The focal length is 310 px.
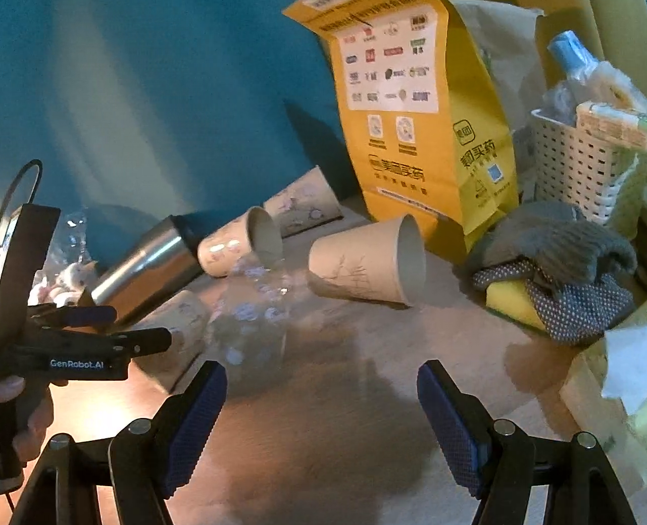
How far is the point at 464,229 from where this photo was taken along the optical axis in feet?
0.74

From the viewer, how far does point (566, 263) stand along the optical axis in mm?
142

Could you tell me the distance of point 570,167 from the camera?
0.19 metres

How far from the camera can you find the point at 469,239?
0.23 meters

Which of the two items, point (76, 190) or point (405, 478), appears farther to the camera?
point (76, 190)

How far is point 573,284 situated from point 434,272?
0.441 ft

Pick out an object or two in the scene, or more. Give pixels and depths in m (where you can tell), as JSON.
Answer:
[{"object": "white basket", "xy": [584, 162]}, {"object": "grey cloth", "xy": [554, 263], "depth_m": 0.153}, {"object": "yellow paper bag", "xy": [407, 102], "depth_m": 0.206}]

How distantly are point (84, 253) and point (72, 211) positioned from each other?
0.07m

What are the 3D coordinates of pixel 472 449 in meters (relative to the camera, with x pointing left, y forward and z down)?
(-0.038, 0.062, 0.047)

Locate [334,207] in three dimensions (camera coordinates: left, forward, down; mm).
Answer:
(-13, 369, -66)

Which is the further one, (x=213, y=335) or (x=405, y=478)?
(x=213, y=335)

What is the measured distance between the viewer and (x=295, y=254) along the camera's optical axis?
35.7 cm

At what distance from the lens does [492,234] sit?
214mm

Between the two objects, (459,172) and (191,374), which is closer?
(459,172)

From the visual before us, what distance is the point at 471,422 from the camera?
71 mm

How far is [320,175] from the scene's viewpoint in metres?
0.36

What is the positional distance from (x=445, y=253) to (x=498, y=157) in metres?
0.10

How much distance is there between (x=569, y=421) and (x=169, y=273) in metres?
0.42
